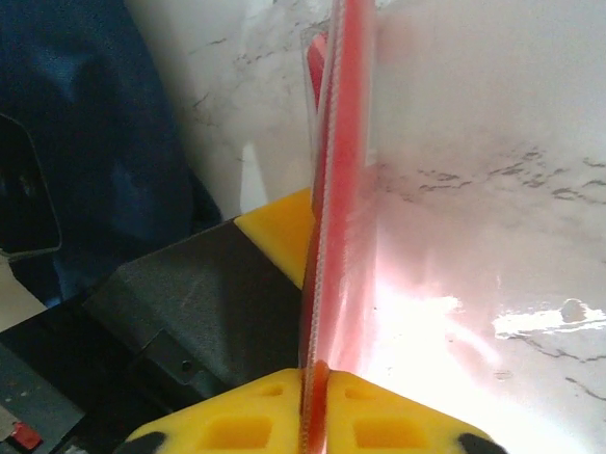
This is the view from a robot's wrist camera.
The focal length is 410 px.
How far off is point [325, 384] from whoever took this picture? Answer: 8.1 centimetres
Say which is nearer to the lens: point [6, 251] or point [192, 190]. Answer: point [6, 251]
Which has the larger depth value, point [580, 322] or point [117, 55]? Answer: point [117, 55]
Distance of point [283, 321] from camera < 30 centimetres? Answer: yes
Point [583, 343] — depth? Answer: 10.1 centimetres
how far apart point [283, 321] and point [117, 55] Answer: 11.6 centimetres
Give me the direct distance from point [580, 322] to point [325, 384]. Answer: 6.9 centimetres
